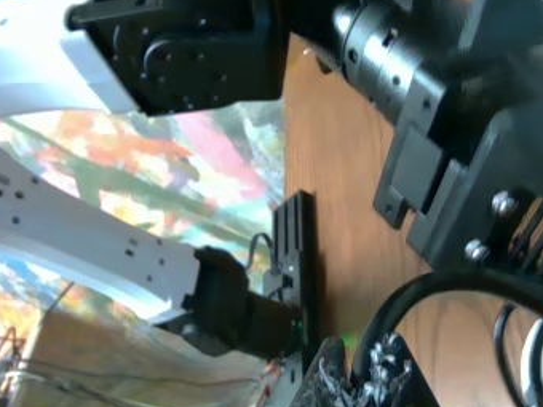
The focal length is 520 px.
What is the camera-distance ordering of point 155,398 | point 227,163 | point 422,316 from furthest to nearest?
point 155,398 → point 227,163 → point 422,316

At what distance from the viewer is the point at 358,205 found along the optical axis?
2.000ft

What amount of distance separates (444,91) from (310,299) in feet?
1.501

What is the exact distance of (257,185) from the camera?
48.19 inches

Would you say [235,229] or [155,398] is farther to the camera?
[155,398]

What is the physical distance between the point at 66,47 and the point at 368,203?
42.4 centimetres

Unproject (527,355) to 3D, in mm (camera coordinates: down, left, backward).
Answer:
(111, -187, -355)

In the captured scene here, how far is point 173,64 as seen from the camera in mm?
218

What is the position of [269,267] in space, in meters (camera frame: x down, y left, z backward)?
(0.083, 0.001, -0.681)

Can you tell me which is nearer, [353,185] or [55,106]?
[55,106]

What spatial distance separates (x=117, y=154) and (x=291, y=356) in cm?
77.2

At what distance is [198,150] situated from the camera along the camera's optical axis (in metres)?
1.155

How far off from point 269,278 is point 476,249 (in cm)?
50.3

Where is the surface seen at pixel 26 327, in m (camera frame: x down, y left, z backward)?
(0.370, 0.716, -1.656)

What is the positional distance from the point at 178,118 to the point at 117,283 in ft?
2.307

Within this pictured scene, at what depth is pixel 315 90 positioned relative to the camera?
84.1 centimetres

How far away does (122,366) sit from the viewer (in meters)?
1.717

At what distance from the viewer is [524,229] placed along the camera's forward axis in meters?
0.136

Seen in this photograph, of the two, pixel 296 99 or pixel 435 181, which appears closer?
pixel 435 181

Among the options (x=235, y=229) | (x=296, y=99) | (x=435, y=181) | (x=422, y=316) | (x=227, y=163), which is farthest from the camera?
(x=235, y=229)

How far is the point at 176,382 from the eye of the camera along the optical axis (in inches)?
73.84

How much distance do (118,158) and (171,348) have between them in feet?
2.905

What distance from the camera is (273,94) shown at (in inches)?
8.89
